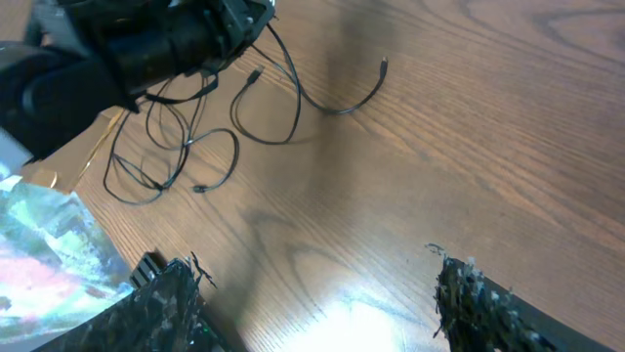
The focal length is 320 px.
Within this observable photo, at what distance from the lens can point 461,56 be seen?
464mm

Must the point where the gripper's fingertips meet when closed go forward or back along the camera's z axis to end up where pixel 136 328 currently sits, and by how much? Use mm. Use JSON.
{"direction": "back", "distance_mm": 31}

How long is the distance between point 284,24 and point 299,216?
396 mm

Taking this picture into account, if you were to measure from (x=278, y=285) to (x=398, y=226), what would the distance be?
0.200 m

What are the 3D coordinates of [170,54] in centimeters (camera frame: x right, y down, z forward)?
(-12.0, -10.4, 27.3)

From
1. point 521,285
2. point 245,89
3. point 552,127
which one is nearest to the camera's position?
point 521,285

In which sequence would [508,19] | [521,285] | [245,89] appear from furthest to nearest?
[245,89]
[508,19]
[521,285]

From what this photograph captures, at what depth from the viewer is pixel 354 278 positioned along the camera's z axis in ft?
1.429

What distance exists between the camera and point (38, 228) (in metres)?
0.785

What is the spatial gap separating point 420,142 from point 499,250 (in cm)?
17.1

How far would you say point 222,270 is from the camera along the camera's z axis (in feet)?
1.739

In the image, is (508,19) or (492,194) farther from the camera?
(508,19)

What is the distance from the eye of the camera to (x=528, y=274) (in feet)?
1.169

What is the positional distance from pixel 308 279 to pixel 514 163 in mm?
315

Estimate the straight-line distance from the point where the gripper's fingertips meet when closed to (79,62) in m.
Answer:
0.230

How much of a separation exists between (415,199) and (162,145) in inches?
21.20

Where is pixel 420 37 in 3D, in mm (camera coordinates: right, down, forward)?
(177, -217, 502)

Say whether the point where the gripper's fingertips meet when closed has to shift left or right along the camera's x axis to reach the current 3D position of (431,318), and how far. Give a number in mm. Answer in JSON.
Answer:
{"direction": "right", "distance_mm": 149}

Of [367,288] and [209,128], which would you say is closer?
[367,288]

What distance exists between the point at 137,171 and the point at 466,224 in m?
0.657

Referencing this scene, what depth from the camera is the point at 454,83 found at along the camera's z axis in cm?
45.7

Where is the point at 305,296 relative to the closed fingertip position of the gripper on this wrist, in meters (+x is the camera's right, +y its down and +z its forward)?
(-0.006, 0.142, 0.362)

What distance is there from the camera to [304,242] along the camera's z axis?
1.582 ft

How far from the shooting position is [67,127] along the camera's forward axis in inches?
8.61

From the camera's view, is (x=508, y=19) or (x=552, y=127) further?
(x=508, y=19)

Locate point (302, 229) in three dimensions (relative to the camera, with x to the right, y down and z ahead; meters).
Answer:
(-0.011, 0.085, 0.490)

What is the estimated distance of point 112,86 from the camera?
0.771 ft
